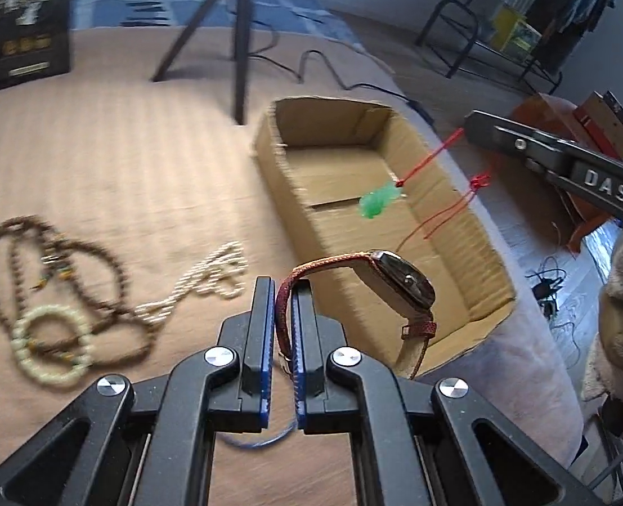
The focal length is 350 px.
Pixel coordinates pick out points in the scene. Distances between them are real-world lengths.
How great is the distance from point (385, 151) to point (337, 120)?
0.244ft

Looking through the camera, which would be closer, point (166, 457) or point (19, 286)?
point (166, 457)

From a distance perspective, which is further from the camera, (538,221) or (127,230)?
(538,221)

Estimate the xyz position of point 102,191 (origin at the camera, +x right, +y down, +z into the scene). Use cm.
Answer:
(-17.6, -4.7, 25.0)

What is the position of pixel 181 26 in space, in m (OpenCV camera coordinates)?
(-0.191, -0.334, 0.410)

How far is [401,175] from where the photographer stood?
37.8 cm

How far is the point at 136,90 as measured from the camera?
12.54 inches

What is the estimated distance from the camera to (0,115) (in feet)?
0.758

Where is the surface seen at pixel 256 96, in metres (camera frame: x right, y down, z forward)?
(-0.065, -0.189, 0.386)

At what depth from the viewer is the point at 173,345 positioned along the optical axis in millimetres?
220

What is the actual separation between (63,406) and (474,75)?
2350mm

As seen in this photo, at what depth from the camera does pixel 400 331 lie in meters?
0.287

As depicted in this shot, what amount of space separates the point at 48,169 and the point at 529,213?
145.8 cm

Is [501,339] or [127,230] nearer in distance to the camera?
[127,230]

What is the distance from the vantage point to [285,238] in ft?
0.976

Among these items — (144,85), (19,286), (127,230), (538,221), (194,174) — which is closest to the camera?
(19,286)

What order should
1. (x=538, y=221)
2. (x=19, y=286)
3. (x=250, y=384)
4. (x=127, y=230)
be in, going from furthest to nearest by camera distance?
(x=538, y=221)
(x=127, y=230)
(x=19, y=286)
(x=250, y=384)

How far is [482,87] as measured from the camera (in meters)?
1.736

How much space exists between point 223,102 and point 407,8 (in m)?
1.948

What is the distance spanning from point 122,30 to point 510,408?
0.676 metres

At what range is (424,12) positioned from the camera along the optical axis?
1.700 metres

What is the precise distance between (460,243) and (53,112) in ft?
1.449

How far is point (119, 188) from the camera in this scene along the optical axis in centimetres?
25.8
